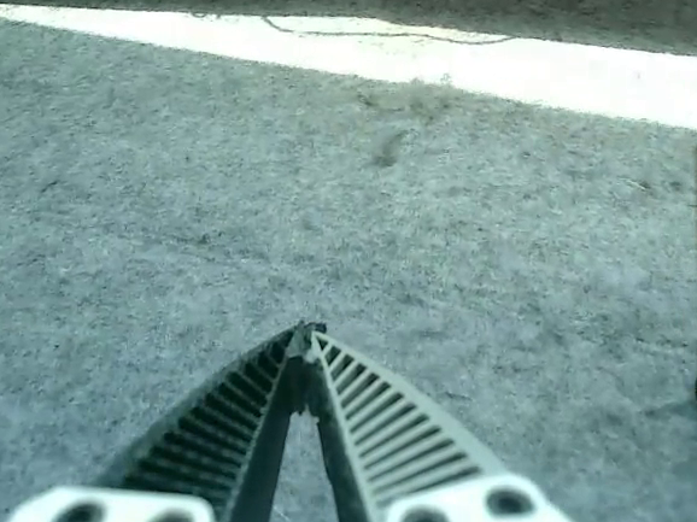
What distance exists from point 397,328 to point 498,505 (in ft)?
0.449

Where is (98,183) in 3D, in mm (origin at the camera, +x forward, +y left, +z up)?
(270, 125, 39)

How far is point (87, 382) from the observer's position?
207mm

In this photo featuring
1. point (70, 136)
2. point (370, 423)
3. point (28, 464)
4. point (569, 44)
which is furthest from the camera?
point (569, 44)

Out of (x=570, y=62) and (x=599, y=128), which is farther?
(x=570, y=62)

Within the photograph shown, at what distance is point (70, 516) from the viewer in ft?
0.237

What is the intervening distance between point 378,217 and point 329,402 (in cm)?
15.0

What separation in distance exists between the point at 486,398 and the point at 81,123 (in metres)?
0.255

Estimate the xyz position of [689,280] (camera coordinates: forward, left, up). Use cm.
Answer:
(22.2, -13.7, -0.8)

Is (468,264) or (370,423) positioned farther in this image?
(468,264)

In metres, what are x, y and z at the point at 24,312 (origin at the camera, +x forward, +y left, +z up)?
(0.227, 0.136, -0.022)

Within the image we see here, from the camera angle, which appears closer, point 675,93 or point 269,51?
point 675,93

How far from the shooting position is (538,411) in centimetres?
19.3

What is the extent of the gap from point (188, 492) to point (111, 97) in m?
0.286

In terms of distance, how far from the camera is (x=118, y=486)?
0.079m

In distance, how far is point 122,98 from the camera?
309 millimetres

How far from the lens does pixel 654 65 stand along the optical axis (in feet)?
1.001

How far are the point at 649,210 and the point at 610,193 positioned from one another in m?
0.017

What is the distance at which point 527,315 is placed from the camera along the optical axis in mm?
215

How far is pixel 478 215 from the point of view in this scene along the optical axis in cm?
24.5

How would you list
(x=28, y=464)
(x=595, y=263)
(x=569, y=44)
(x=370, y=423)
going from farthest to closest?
(x=569, y=44) → (x=595, y=263) → (x=28, y=464) → (x=370, y=423)

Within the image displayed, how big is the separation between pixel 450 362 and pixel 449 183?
9.1 cm

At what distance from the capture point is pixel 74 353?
21.5cm
